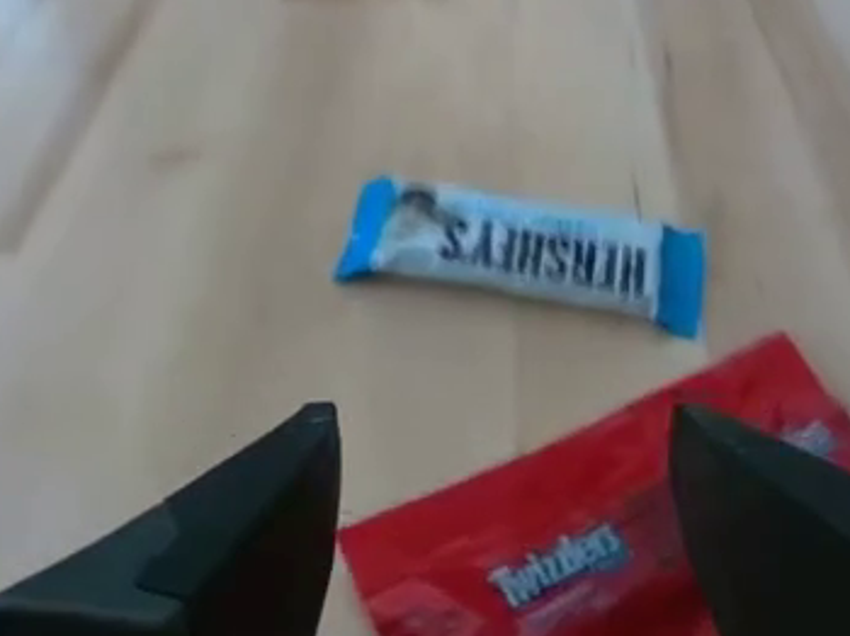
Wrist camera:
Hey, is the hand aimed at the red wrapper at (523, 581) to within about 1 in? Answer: No
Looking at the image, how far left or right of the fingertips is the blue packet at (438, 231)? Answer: The side-to-side move that centers the gripper on the blue packet is 0.4 in left.
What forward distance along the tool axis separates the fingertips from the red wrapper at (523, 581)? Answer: The remaining forward travel before the fingers are even with the red wrapper at (523, 581) is 0.8 in.
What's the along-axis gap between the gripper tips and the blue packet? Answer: Moving straight along its axis, the tool tip reaches the level of the blue packet after 3.8 in.
